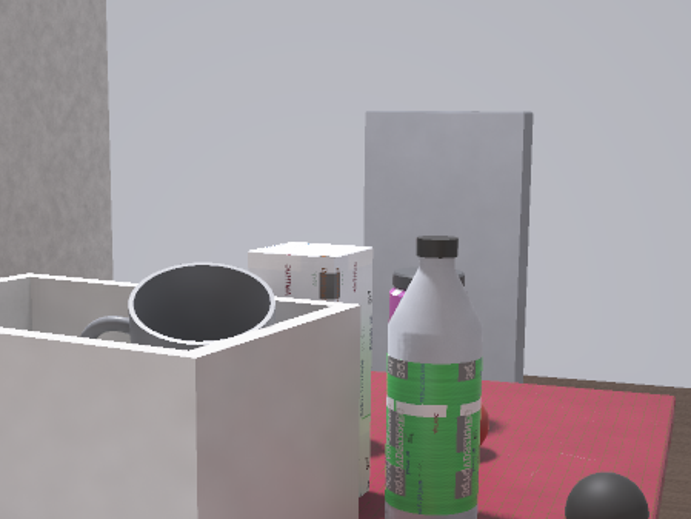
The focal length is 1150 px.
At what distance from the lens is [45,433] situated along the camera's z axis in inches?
26.59

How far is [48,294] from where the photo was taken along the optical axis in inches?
35.69

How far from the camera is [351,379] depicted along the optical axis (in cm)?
79.1

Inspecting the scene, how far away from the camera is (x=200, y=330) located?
78.7 cm

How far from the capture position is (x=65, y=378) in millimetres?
663

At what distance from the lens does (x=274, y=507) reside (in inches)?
27.84

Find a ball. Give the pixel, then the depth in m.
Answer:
(607, 513), 0.768 m

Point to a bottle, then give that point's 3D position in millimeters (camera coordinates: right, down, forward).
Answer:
[433,396], at (62, 97, 814)

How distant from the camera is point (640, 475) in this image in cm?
97.3

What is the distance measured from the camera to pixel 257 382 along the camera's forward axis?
679 mm
